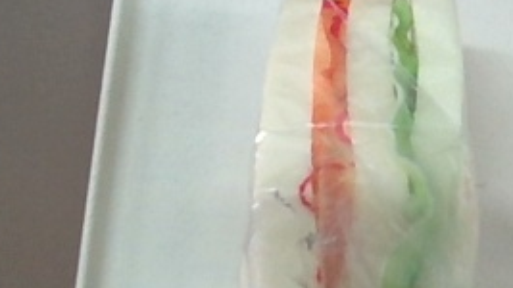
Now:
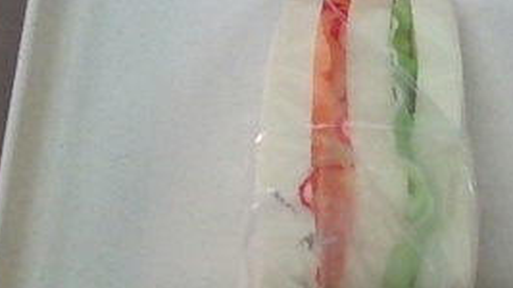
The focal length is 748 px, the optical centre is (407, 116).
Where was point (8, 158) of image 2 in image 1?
[114, 25]
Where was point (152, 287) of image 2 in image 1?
[226, 127]
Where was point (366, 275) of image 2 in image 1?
moved
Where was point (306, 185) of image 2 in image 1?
moved
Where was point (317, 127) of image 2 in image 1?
moved
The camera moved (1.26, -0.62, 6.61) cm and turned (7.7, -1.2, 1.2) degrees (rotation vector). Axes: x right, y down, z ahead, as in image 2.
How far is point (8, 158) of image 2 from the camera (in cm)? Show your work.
Match in image 1: (114, 25)
Lens distortion: small
Corrected for the turn = (114, 25) rotated by (-7.7, 1.2, -1.2) degrees = (133, 132)
Shift in x = 133 - 8 = 125 px
Pixels from centre = 133 - 407 = -274 px
Depth = (focal length * move right - pixels from centre * move ahead) / shift = (748 * 1.26 - (-274) * 6.61) / 125 = (942.48 - (-1811.14)) / 125 = 2753.62 / 125 = 22.0 cm
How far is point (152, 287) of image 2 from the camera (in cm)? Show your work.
Match in image 1: (226, 127)
Lens distortion: small
Corrected for the turn = (226, 127) rotated by (-7.7, 1.2, -1.2) degrees = (242, 232)
Shift in x = 242 - 152 = 90 px
Pixels from centre = 242 - 407 = -165 px
Depth = (focal length * move right - pixels from centre * move ahead) / shift = (748 * 1.26 - (-165) * 6.61) / 90 = (942.48 - (-1090.65)) / 90 = 2033.13 / 90 = 22.6 cm
